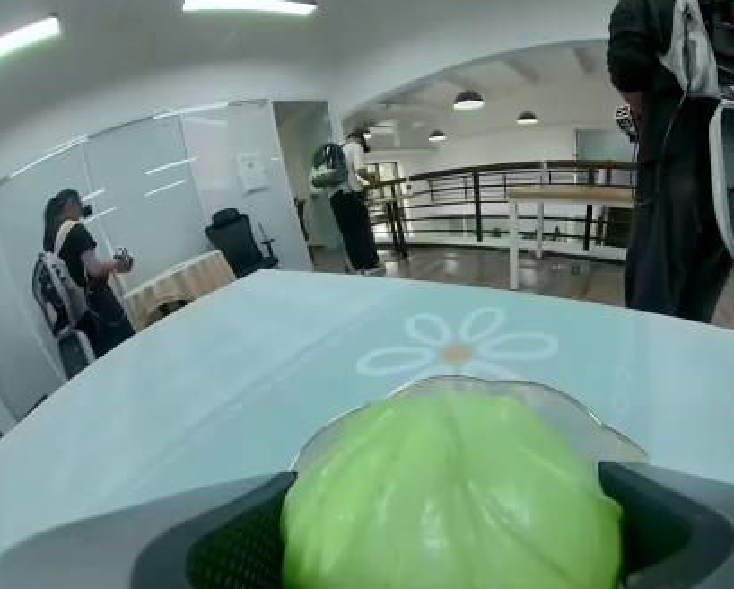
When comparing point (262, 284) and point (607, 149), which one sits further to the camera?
point (607, 149)

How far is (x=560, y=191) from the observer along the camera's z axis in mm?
1378

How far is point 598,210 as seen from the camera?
2142mm

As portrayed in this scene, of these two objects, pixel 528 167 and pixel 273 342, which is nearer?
pixel 273 342

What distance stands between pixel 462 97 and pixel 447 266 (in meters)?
2.287

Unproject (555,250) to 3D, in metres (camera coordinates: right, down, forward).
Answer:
(1.910, -0.538, 2.395)

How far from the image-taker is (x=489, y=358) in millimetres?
173

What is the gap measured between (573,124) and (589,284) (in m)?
2.102

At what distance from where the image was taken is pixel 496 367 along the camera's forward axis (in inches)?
6.37

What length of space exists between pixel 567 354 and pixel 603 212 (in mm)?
3112

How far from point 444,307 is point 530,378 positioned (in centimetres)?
13.4

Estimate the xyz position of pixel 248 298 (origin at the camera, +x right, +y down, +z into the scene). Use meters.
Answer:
(-0.214, 0.004, 0.502)

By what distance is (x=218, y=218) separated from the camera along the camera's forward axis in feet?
9.101

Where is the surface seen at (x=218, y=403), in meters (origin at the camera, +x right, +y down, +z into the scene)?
(-0.130, 0.085, 0.217)

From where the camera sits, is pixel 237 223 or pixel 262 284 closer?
pixel 262 284

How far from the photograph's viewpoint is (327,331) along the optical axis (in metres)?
0.286

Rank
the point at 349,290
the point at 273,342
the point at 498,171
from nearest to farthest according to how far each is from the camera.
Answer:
1. the point at 273,342
2. the point at 349,290
3. the point at 498,171

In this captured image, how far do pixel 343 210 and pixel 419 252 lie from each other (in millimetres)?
1208

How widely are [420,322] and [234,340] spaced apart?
0.769 ft

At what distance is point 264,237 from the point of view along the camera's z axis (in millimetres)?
3256

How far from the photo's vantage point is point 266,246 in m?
3.243

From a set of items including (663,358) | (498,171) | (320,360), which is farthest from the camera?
(498,171)

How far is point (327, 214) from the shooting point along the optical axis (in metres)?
4.312
